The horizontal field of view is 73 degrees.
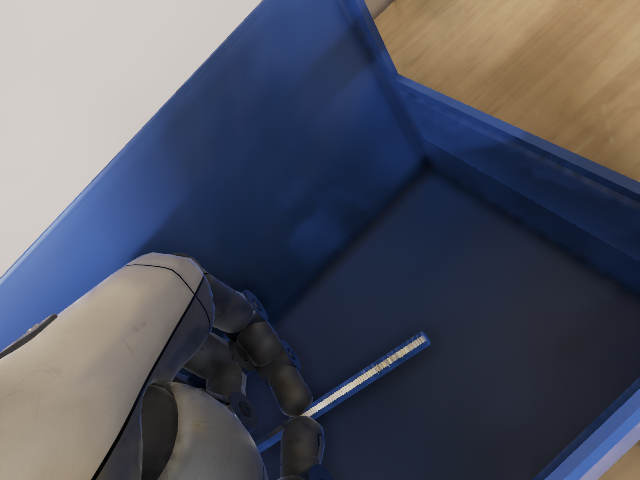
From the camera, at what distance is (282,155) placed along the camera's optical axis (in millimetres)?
182

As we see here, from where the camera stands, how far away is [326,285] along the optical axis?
0.231 meters

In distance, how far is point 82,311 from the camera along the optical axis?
3.89 inches

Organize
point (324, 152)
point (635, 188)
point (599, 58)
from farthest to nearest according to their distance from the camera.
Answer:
point (599, 58), point (324, 152), point (635, 188)

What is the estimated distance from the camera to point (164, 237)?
17.5 cm

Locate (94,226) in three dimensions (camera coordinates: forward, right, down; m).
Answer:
(0.158, -0.082, -0.005)

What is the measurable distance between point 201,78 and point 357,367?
138 mm

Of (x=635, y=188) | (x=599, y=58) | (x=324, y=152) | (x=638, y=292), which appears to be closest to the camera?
(x=635, y=188)

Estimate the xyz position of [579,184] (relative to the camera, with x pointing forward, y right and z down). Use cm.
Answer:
(12.8, 7.6, -1.6)

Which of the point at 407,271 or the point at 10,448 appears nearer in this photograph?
the point at 10,448

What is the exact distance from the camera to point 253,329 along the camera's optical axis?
174mm

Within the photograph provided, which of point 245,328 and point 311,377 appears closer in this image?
point 245,328

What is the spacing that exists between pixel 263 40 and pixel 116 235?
90mm

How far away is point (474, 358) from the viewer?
176 mm

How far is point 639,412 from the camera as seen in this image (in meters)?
0.049

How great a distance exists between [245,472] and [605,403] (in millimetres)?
125

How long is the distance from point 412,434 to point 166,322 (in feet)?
0.385

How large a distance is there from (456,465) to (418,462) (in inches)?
0.58

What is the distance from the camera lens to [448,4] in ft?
0.953

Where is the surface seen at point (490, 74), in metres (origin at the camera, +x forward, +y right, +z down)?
(0.245, 0.096, -0.094)

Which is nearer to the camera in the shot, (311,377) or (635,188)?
(635,188)

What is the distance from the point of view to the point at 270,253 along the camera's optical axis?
208 mm

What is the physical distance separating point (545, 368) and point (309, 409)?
0.090 m
